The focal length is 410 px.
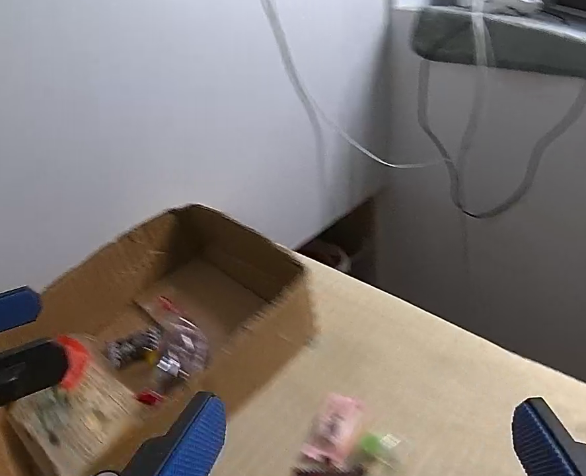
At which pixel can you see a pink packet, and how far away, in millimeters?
[337, 422], 231 millimeters

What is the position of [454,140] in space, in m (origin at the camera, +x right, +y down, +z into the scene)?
(0.232, -0.150, 0.558)

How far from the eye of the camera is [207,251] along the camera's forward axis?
14.85 inches

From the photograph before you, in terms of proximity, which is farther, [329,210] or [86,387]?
[329,210]

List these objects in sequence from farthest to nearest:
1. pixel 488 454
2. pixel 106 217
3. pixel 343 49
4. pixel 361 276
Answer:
pixel 361 276, pixel 343 49, pixel 106 217, pixel 488 454

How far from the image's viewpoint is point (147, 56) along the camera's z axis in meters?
0.34

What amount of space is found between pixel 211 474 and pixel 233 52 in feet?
1.29

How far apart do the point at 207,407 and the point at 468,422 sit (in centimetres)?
18.6

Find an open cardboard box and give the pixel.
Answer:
(265, 263)

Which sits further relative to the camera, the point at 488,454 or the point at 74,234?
the point at 74,234

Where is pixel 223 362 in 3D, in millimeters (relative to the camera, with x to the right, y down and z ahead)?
(-40, 67, 217)

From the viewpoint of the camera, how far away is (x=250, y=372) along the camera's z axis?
0.24 meters

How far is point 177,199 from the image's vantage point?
431mm

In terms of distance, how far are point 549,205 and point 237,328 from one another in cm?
45.2

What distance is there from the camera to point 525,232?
0.53m

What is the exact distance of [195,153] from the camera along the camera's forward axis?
0.43m

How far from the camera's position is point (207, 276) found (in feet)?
1.19

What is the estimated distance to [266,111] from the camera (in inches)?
18.61

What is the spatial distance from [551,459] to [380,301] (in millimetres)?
244
